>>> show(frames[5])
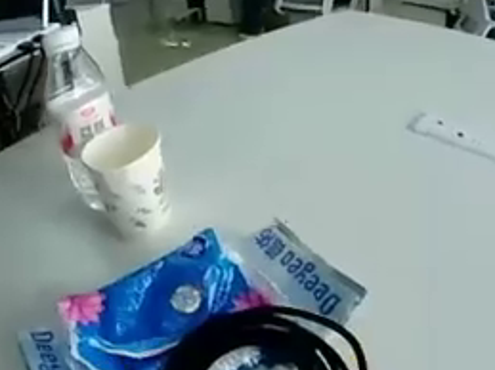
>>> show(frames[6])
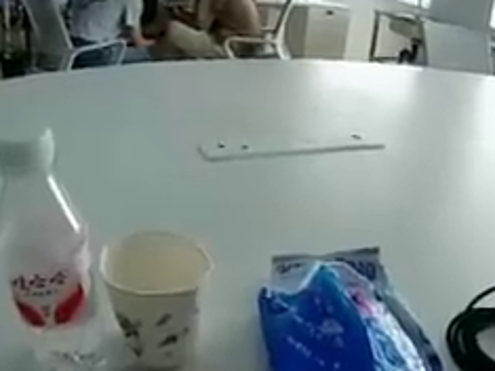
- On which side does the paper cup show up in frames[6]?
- Left.
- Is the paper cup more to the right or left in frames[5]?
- Left.
